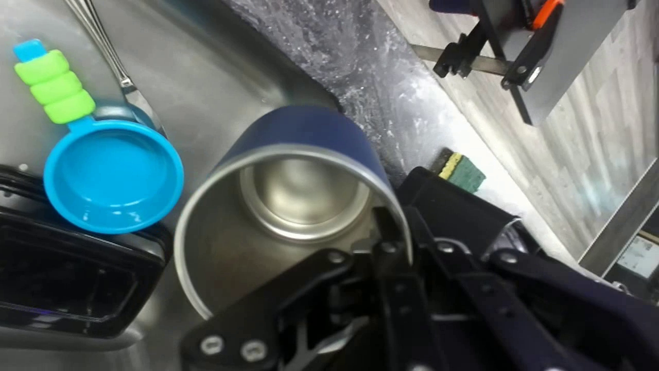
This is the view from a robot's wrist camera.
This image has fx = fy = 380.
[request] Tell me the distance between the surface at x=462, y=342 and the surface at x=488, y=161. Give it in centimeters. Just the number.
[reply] 50
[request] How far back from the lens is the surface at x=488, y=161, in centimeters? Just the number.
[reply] 54
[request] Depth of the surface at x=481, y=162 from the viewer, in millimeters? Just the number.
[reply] 532
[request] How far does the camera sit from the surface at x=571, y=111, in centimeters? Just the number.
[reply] 252
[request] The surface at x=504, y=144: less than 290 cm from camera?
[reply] yes
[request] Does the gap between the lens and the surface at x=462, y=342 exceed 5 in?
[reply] no
